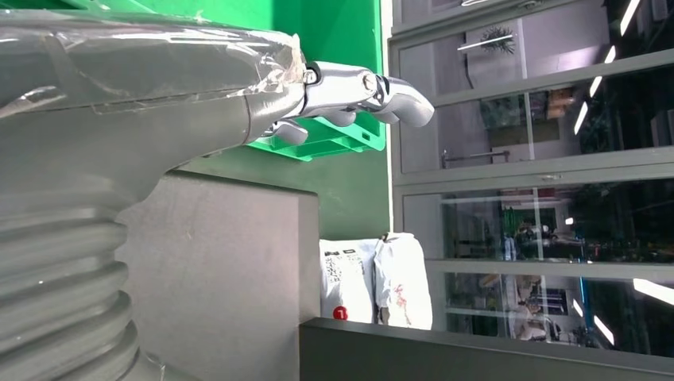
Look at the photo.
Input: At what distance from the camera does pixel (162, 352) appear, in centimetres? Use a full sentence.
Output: The distance between the lens and pixel (162, 352) is 22.6 centimetres.
